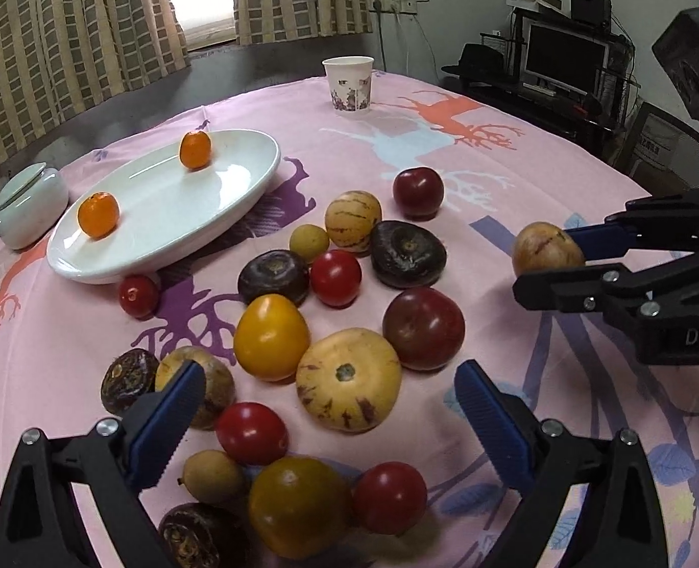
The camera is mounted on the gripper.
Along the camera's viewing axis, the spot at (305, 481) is 0.092 metres out.
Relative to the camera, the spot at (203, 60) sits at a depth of 0.739 metres.
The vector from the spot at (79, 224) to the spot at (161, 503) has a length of 0.267 metres.
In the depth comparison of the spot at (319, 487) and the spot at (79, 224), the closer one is the spot at (319, 487).
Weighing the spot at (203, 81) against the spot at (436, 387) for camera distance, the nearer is the spot at (436, 387).
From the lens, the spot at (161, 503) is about 0.102 metres away.
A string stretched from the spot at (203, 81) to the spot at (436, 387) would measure 1.086 metres.
